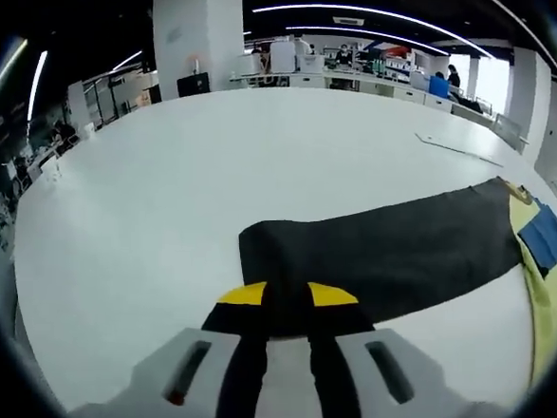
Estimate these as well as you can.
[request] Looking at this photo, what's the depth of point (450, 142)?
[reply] roughly 34.2 cm
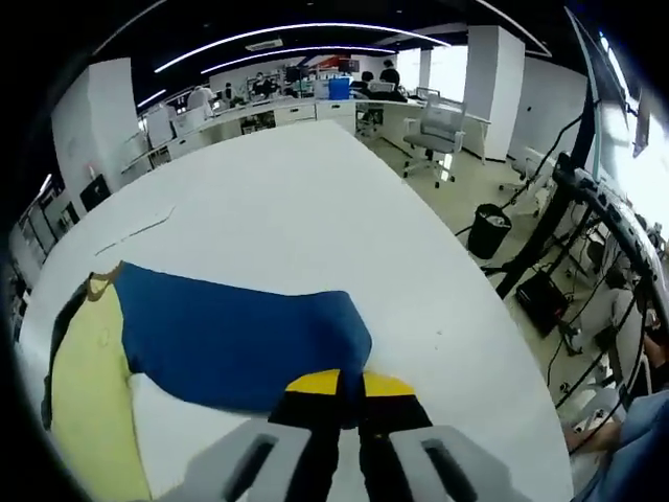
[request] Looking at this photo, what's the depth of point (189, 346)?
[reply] roughly 15.9 cm
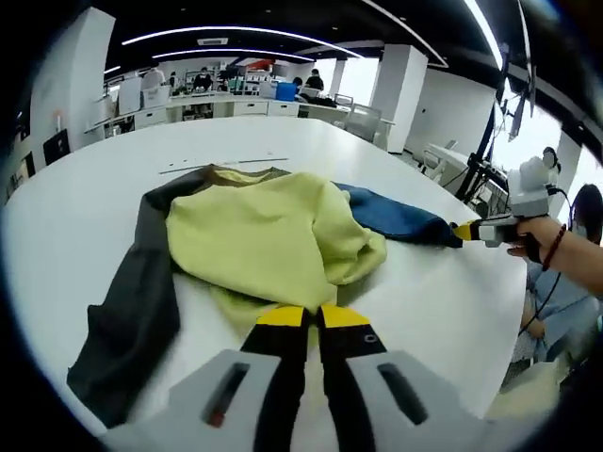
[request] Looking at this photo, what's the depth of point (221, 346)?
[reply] roughly 12.7 cm
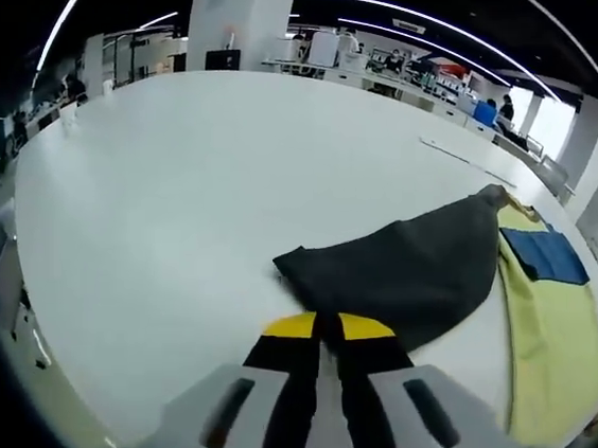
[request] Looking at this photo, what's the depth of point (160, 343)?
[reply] roughly 10.1 cm
